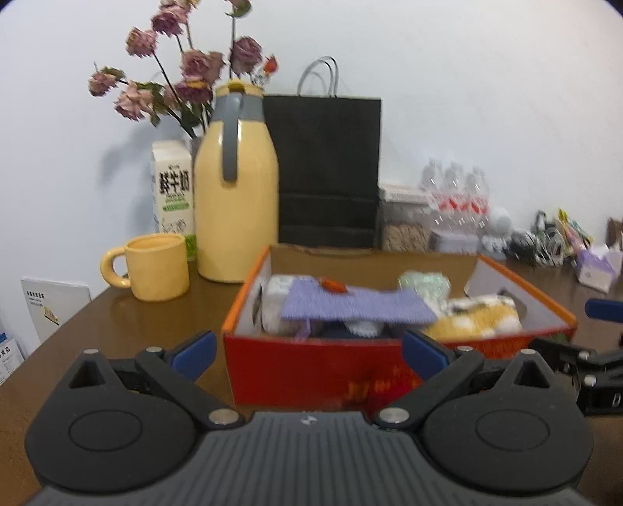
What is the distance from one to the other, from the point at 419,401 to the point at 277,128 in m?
0.547

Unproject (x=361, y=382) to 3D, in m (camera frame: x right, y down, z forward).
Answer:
(0.037, 0.087, 0.193)

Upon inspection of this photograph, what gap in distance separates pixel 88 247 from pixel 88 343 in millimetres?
602

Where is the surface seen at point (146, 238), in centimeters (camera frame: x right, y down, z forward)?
(-25.6, -3.5, 40.5)

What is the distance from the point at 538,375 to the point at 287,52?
2.364 ft

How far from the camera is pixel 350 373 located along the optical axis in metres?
0.190

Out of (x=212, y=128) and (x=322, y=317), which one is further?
(x=212, y=128)

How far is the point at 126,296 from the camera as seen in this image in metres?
0.373

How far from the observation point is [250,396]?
0.202 meters

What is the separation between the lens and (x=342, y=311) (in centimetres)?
25.8

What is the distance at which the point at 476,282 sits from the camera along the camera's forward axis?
1.286ft

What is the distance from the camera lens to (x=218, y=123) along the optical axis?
387 mm

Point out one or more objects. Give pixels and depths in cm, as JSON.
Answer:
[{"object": "brown table", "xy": [129, 323], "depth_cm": 30.6}, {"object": "red box", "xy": [311, 373], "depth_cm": 19.0}, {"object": "purple cloth", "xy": [350, 306], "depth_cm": 27.0}]

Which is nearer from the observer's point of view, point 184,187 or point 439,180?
point 184,187

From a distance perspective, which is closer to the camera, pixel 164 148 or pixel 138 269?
pixel 138 269

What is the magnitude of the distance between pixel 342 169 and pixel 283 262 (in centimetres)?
24.3

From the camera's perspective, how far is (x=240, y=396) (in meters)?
0.203

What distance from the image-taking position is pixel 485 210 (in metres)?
0.616
